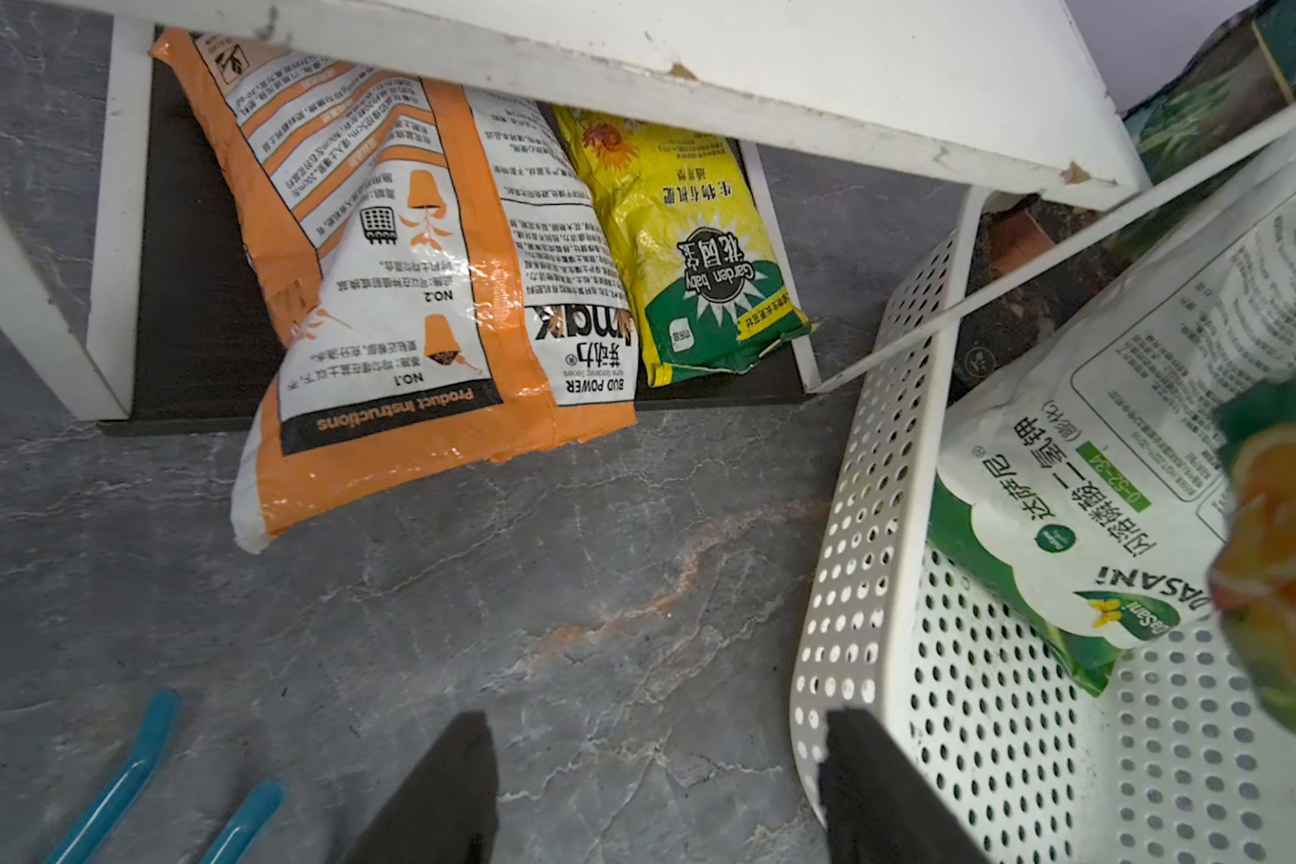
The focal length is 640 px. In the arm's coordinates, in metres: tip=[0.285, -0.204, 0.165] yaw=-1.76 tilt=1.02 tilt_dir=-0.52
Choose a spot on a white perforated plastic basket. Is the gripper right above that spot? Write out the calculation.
White perforated plastic basket: at (1136, 802)
Going straight down, the gripper lands at: (445, 737)
Offset right in the image: about 0.335 m
Offset up in the image: about -0.032 m
Image right, in the arm's axes = (cos(yaw), sin(yaw)) = (cos(-1.76), sin(-1.76)) = (-0.188, -0.982)
Image up, in the arm's axes = (-sin(yaw), cos(yaw)) = (0.982, -0.188)
Move = offset right * image right + offset up * image up = 0.335 * (-0.188, -0.982) + (-0.032) * (0.982, -0.188) = (-0.094, -0.323) m
Target = tip + move = (0.285, -0.204) + (-0.094, -0.323) = (0.191, -0.527) m
Distance to move = sqrt((-0.094)^2 + (-0.323)^2) = 0.336 m
Lined up (within 0.02 m)? 0.336 >= 0.02, so no
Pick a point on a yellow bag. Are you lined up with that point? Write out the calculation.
Yellow bag: at (674, 201)
Going straight down, the gripper lands at: (445, 737)
Offset right in the image: about 0.063 m
Offset up in the image: about 0.201 m
Image right, in the arm's axes = (cos(yaw), sin(yaw)) = (cos(-1.76), sin(-1.76)) = (-0.188, -0.982)
Image up, in the arm's axes = (-sin(yaw), cos(yaw)) = (0.982, -0.188)
Move = offset right * image right + offset up * image up = 0.063 * (-0.188, -0.982) + 0.201 * (0.982, -0.188) = (0.186, -0.100) m
Target = tip + move = (0.285, -0.204) + (0.186, -0.100) = (0.471, -0.304) m
Distance to move = sqrt(0.186^2 + (-0.100)^2) = 0.211 m
Lined up (within 0.02 m)? 0.211 >= 0.02, so no
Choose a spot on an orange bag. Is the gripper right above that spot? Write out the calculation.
Orange bag: at (427, 249)
Going straight down, the gripper lands at: (445, 737)
Offset right in the image: about -0.038 m
Offset up in the image: about 0.122 m
Image right, in the arm's axes = (cos(yaw), sin(yaw)) = (cos(-1.76), sin(-1.76)) = (-0.188, -0.982)
Image up, in the arm's axes = (-sin(yaw), cos(yaw)) = (0.982, -0.188)
Move = offset right * image right + offset up * image up = -0.038 * (-0.188, -0.982) + 0.122 * (0.982, -0.188) = (0.127, 0.014) m
Target = tip + move = (0.285, -0.204) + (0.127, 0.014) = (0.412, -0.190) m
Distance to move = sqrt(0.127^2 + 0.014^2) = 0.128 m
Lined up (within 0.02 m)? 0.128 >= 0.02, so no
